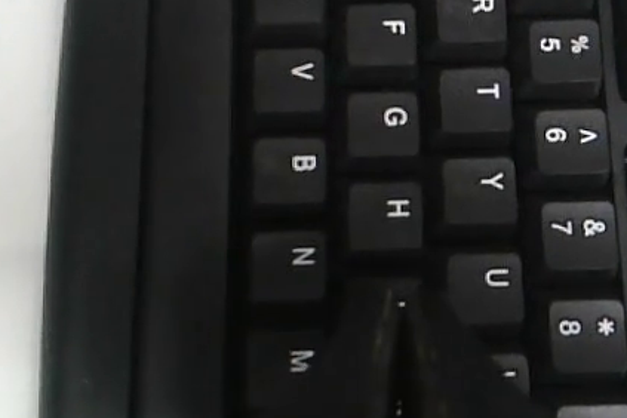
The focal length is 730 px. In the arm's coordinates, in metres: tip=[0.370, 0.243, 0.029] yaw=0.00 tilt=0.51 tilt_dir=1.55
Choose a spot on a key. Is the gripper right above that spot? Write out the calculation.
Key: at (289, 260)
Where the gripper would land: (395, 364)
Gap right in the picture ≈ -0.021 m
Gap up in the picture ≈ 0.020 m
Picture right, in the arm's axes = (cos(yaw), sin(yaw)) = (cos(0.00), sin(0.00)) = (1.000, 0.000)
Picture up, in the arm's axes = (-sin(yaw), cos(yaw)) = (0.000, 1.000)
Move = gap right × picture right + gap up × picture up = -0.021 × (1.000, 0.000) + 0.020 × (0.000, 1.000) = (-0.021, 0.020) m
New position = tip + move = (0.370, 0.243) + (-0.021, 0.020) = (0.349, 0.263) m
Distance to move = √((-0.021)² + 0.020²) = 0.029 m
Lined up (within 0.02 m)? 0.029 ≥ 0.02, so no
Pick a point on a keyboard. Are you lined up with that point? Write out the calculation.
Keyboard: at (440, 67)
Where the gripper would land: (395, 364)
Gap right in the picture ≈ 0.008 m
Gap up in the picture ≈ 0.061 m
Picture right, in the arm's axes = (cos(yaw), sin(yaw)) = (cos(0.00), sin(0.00)) = (1.000, 0.000)
Picture up, in the arm's axes = (-sin(yaw), cos(yaw)) = (0.000, 1.000)
Move = gap right × picture right + gap up × picture up = 0.008 × (1.000, 0.000) + 0.061 × (0.000, 1.000) = (0.008, 0.061) m
New position = tip + move = (0.370, 0.243) + (0.008, 0.061) = (0.378, 0.304) m
Distance to move = √(0.008² + 0.061²) = 0.062 m
Lined up (within 0.02 m)? 0.062 ≥ 0.02, so no
